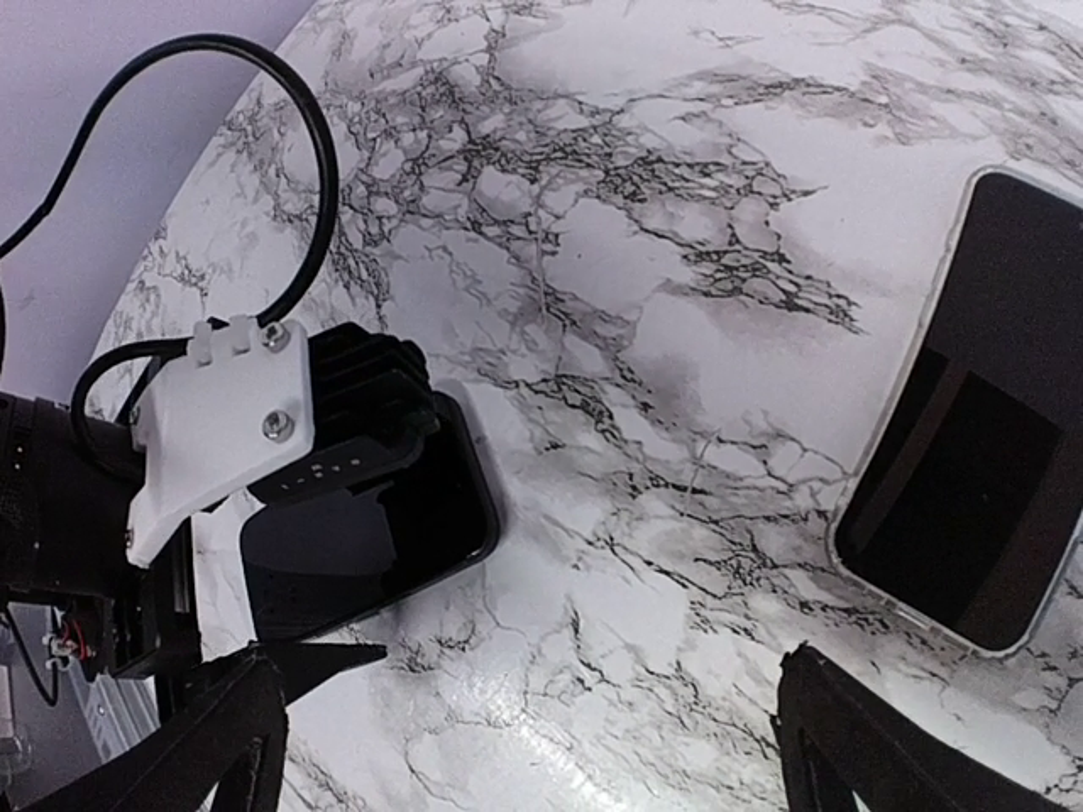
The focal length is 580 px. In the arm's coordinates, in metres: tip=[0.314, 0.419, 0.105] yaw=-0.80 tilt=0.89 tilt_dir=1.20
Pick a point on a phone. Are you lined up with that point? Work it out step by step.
Phone: pixel (956, 525)
Where the gripper would land, going straight down: (666, 647)
Error right in the picture ≈ 0.093 m
Error up in the picture ≈ 0.028 m
Picture right, in the arm's axes = (cos(yaw), sin(yaw)) = (cos(-0.80), sin(-0.80)) = (0.697, -0.717)
Picture up, in the arm's axes = (-sin(yaw), cos(yaw)) = (0.717, 0.697)
Move = error right * picture right + error up * picture up = 0.093 * (0.697, -0.717) + 0.028 * (0.717, 0.697) = (0.085, -0.047) m
New position = tip + move = (0.314, 0.419) + (0.085, -0.047) = (0.399, 0.372) m
Length of the move = sqrt(0.085^2 + (-0.047)^2) = 0.097 m
Lined up (within 0.02 m)? 0.097 >= 0.02, so no
